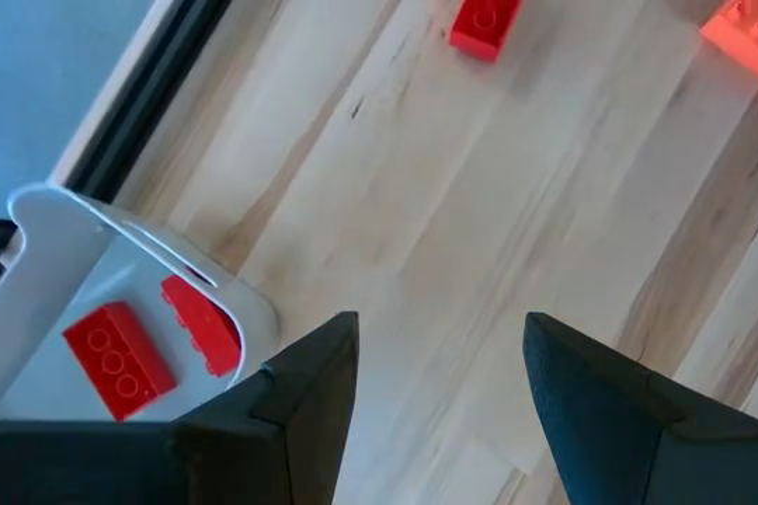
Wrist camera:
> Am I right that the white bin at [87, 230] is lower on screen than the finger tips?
no
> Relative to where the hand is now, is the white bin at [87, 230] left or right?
left
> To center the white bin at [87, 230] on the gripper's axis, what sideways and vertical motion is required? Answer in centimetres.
left: 19.8, down: 2.0
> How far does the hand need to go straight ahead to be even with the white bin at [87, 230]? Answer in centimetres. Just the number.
15.5
